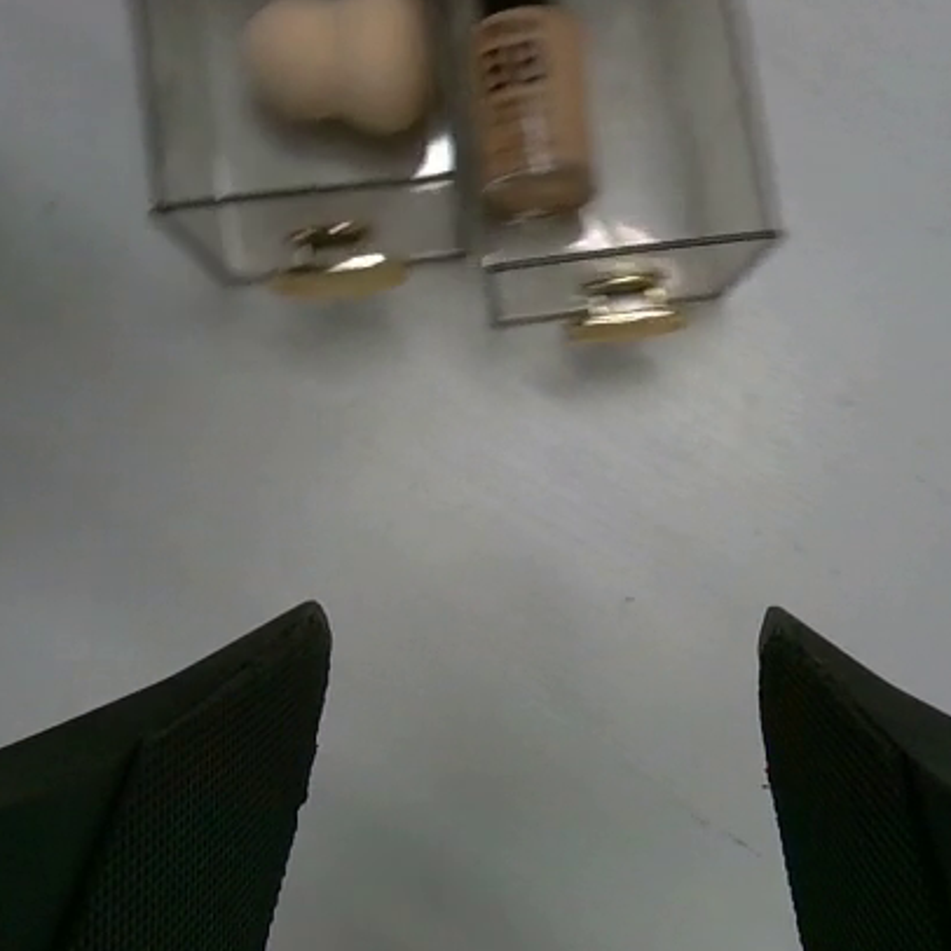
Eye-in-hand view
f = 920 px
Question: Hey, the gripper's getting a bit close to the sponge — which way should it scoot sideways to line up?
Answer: Left

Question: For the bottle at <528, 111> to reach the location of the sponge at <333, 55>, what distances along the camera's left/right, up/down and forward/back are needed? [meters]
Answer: Left by 0.058 m, up by 0.019 m, forward by 0.004 m

